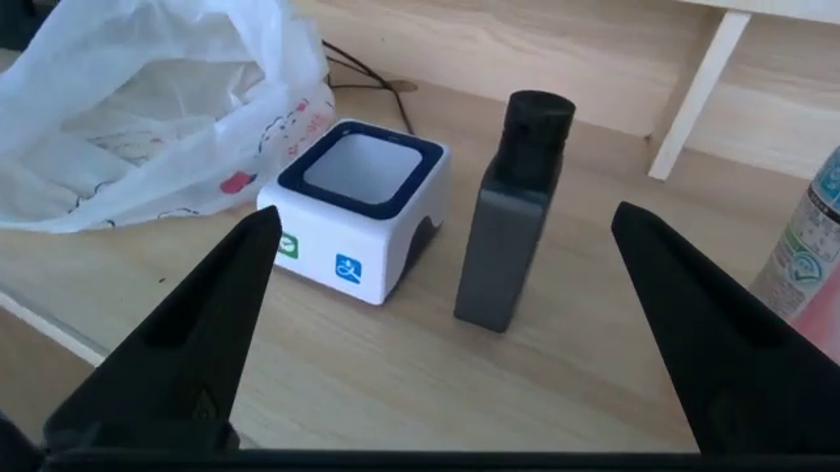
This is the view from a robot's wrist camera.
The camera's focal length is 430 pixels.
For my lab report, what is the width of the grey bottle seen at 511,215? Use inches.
It measures about 1.4 in.
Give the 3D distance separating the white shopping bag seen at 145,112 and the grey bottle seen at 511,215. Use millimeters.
They're about 448 mm apart.
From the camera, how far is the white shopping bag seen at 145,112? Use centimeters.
47.1 cm from the camera.
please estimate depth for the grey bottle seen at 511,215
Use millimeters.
Looks like 220 mm.
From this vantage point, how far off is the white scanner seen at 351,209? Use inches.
The depth is 10.4 in.
